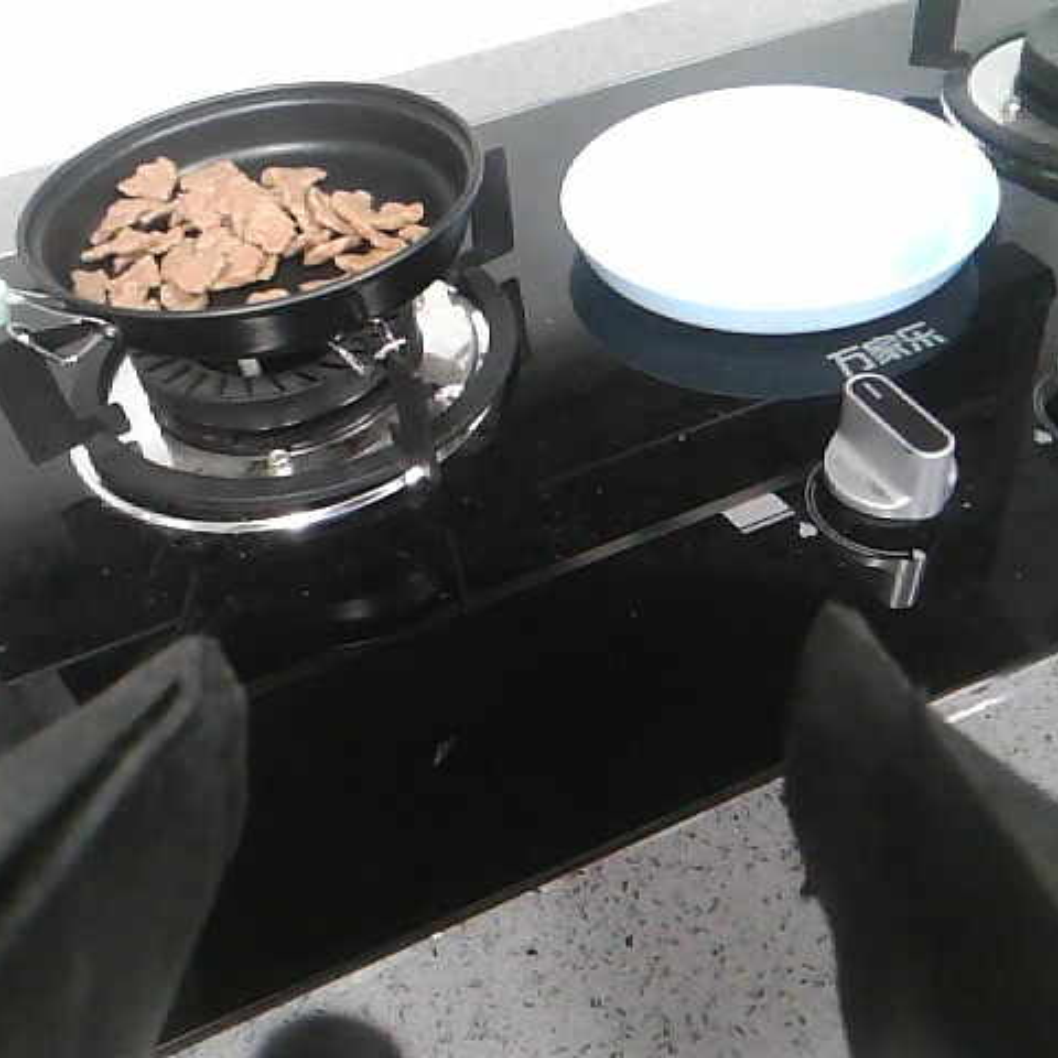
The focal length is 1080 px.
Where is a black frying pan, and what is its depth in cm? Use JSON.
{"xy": [389, 142], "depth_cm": 43.7}
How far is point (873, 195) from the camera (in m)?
0.489
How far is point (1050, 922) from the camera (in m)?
0.071
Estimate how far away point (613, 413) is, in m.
0.410
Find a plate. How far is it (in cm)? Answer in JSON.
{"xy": [761, 208], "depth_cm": 48.9}
